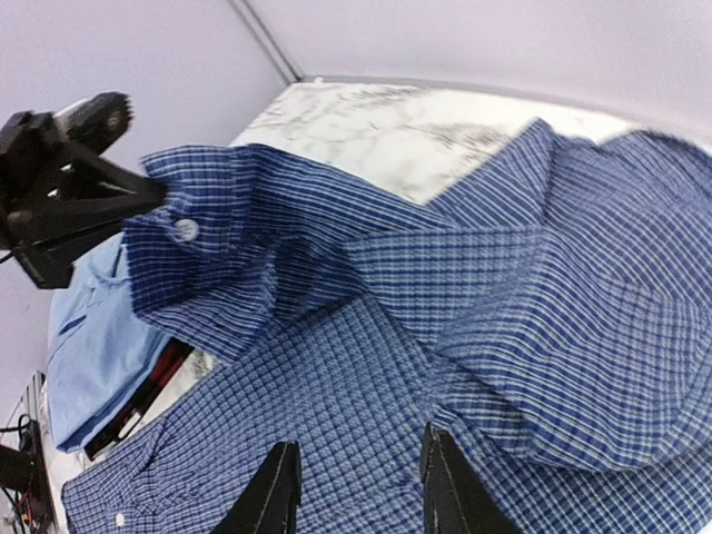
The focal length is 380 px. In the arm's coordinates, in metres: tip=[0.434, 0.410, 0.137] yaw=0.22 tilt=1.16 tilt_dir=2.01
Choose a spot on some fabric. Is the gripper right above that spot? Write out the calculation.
Fabric: at (523, 312)
Spot straight below the gripper: (449, 482)
Offset right in the image: about 0.056 m
Offset up in the image: about 0.070 m
Image right, in the arm's axes = (cos(yaw), sin(yaw)) = (cos(0.22), sin(0.22)) = (0.976, 0.218)
Image up, in the arm's axes = (-sin(yaw), cos(yaw)) = (-0.218, 0.976)
Move = offset right * image right + offset up * image up = 0.056 * (0.976, 0.218) + 0.070 * (-0.218, 0.976) = (0.039, 0.081) m
Goal = tip + move = (0.434, 0.410) + (0.039, 0.081) = (0.473, 0.491) m
Length of the move = sqrt(0.039^2 + 0.081^2) = 0.090 m
Lined up (within 0.02 m)? 0.090 >= 0.02, so no
